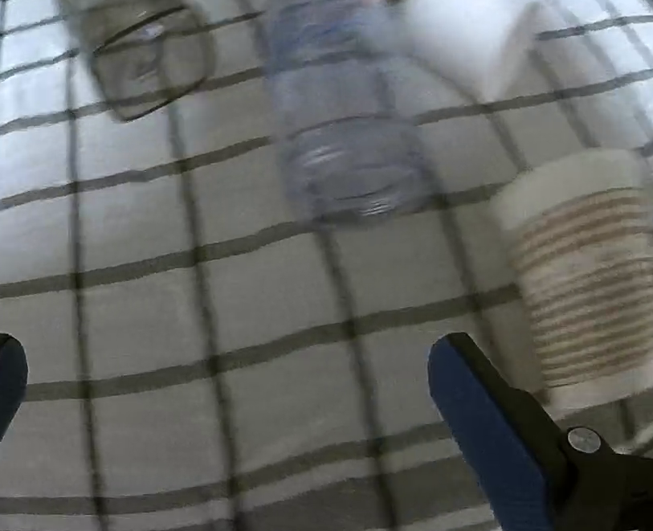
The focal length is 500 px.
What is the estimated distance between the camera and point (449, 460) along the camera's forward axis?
19.2 cm

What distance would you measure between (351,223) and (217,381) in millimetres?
94

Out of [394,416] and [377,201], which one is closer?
[394,416]

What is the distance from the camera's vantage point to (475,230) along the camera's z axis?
0.769 feet

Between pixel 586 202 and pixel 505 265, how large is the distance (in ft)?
0.21

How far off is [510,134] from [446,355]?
19.1cm

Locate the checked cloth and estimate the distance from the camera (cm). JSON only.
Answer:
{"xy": [153, 263], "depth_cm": 22.0}

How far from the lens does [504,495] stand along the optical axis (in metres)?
0.08

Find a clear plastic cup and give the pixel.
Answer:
[342,110]

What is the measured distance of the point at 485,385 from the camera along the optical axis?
94mm

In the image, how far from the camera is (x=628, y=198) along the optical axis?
0.17m

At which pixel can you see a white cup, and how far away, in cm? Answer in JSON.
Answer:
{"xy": [467, 38], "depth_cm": 22.5}

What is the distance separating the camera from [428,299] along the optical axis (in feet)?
0.72

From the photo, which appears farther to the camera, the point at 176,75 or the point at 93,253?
the point at 176,75

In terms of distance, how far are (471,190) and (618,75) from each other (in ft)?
0.55

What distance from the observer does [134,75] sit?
0.26 meters

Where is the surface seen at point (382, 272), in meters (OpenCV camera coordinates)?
(0.026, 0.004, 0.224)

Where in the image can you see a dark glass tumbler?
(137, 46)

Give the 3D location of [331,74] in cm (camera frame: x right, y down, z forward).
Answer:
(0.4, -7.5, 18.6)

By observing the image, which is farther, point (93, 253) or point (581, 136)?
point (581, 136)

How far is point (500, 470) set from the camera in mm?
83
